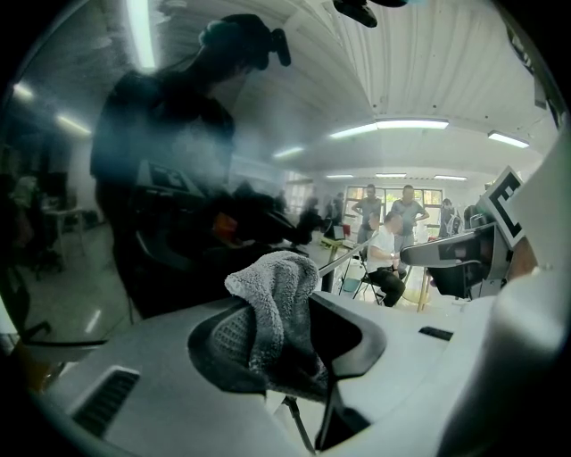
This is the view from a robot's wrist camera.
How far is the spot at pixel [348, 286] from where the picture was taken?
197 cm.
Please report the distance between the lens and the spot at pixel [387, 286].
127 cm.
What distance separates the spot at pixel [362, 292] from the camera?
185 cm.
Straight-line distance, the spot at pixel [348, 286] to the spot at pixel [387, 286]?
76 cm.
